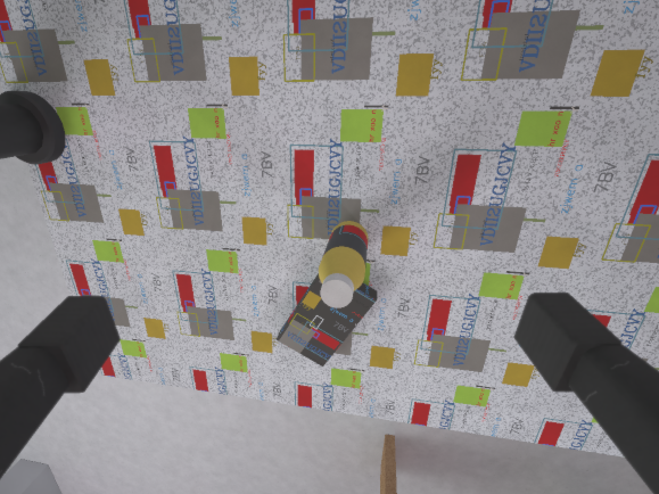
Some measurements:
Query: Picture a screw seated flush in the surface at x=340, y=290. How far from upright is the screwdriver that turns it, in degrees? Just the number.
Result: 0
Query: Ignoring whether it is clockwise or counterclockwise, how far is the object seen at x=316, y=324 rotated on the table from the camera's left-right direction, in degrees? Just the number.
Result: 59
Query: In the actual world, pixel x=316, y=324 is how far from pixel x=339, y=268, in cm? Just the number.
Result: 17.1
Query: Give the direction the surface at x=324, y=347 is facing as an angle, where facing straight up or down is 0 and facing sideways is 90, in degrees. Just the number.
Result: 0
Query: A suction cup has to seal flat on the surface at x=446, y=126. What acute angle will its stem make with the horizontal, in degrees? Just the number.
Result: 90
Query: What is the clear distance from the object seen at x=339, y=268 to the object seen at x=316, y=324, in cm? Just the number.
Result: 1.9
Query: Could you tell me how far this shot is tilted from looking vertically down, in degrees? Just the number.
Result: 24
